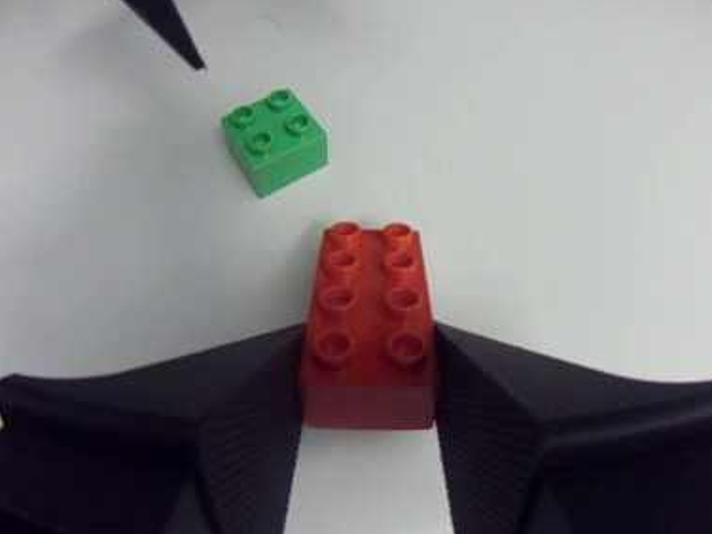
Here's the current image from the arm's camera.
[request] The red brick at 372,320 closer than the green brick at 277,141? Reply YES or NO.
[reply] YES.
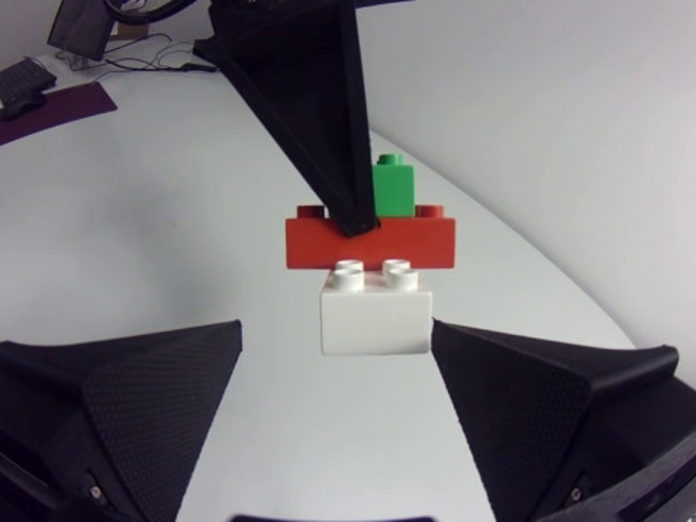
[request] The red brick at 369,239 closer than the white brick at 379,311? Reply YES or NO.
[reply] NO.
